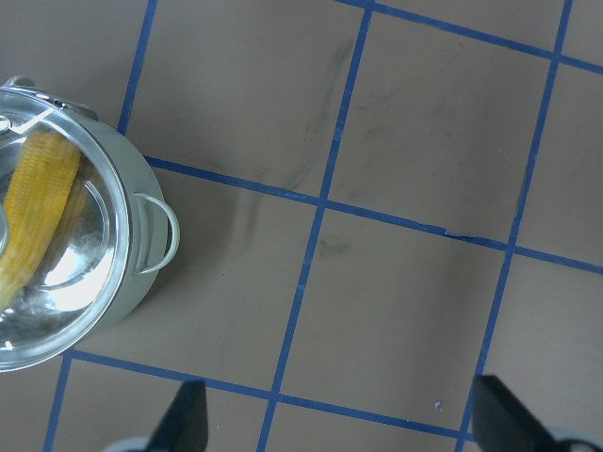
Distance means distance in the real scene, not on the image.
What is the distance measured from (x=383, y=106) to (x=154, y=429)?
466 mm

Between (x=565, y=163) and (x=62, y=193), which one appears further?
(x=565, y=163)

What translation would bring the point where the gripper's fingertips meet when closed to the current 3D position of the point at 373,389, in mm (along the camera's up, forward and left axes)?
(-140, 364, -69)

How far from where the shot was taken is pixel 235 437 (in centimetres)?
51.6

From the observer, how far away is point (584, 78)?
0.527 meters

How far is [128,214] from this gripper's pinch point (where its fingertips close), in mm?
272

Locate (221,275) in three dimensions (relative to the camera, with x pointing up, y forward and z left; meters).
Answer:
(-0.061, 0.508, 0.100)

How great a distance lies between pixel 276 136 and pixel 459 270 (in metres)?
0.271

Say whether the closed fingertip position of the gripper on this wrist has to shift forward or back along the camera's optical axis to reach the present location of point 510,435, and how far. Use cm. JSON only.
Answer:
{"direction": "back", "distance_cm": 4.2}

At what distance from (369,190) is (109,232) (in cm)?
28.5

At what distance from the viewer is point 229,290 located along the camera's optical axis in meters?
0.509

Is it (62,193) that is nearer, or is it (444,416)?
(62,193)

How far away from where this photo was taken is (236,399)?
514 mm

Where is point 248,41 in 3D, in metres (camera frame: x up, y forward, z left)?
(0.209, 0.501, 0.068)

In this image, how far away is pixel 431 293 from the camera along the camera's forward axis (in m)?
0.524

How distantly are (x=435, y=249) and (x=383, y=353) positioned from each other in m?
0.140

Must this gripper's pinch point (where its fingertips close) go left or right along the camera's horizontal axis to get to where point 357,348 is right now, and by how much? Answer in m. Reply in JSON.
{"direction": "right", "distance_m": 0.049}

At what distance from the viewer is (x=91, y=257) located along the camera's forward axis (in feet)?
1.382

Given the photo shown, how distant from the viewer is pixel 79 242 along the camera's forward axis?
0.426 m

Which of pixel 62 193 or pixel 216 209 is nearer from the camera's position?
pixel 62 193

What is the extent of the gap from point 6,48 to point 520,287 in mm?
660

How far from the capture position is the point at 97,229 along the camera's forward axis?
1.407ft

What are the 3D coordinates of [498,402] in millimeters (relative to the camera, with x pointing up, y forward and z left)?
(-52, 126, -55)

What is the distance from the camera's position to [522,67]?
1.711 feet

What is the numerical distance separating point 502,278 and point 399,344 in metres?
0.150
